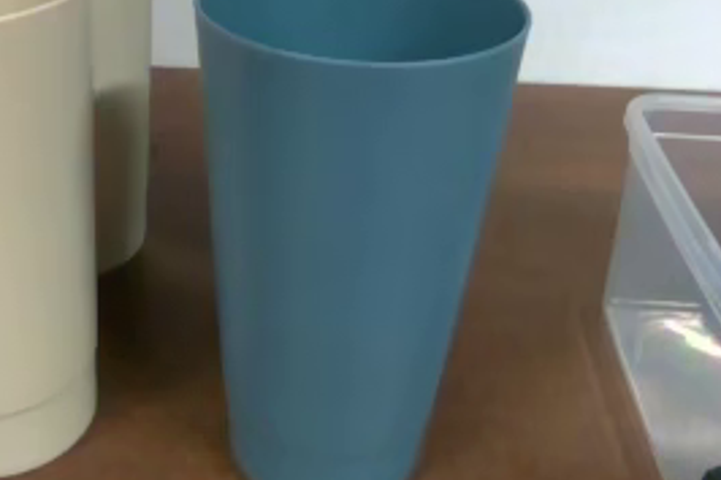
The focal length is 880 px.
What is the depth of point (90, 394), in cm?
32.2
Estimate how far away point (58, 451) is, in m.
0.315
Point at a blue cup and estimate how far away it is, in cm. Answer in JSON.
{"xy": [361, 107], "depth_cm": 20.5}
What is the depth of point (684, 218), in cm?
28.2
